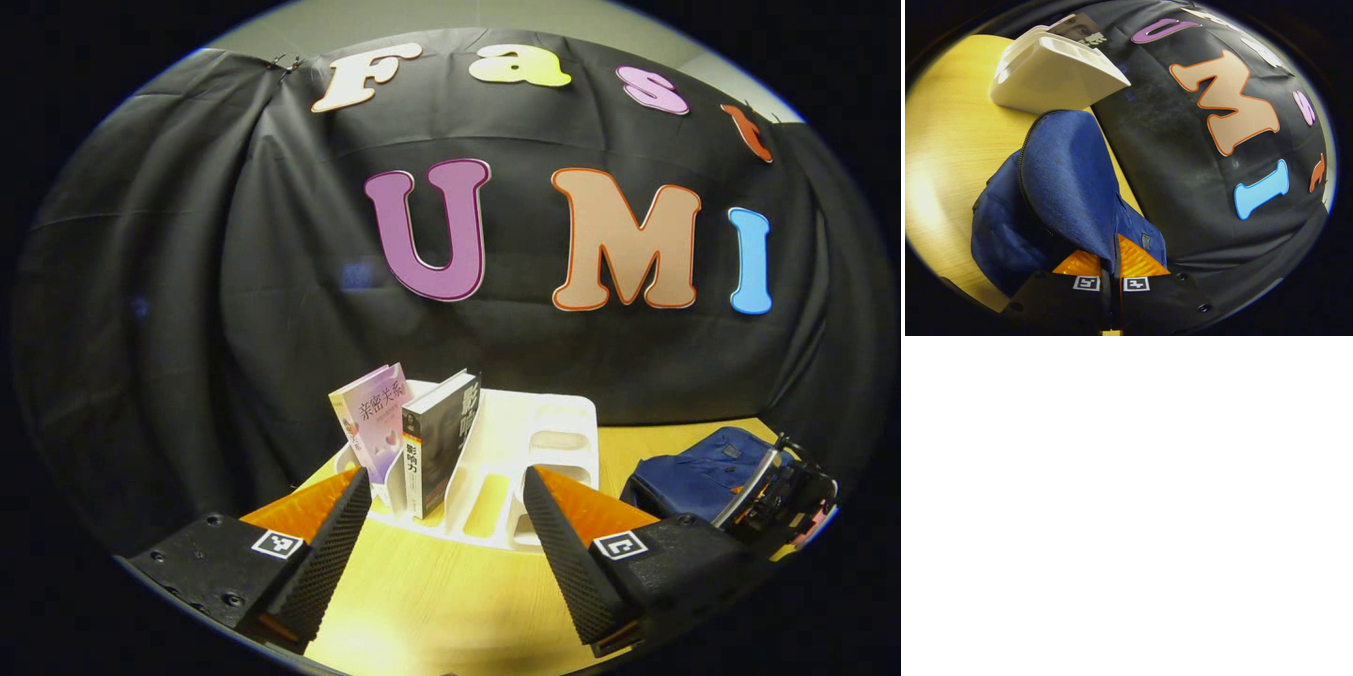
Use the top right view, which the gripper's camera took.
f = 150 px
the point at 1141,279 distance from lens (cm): 6
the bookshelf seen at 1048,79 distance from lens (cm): 15
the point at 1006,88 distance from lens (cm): 12
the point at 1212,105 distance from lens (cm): 37
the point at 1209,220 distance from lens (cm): 44
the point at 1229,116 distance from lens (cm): 36
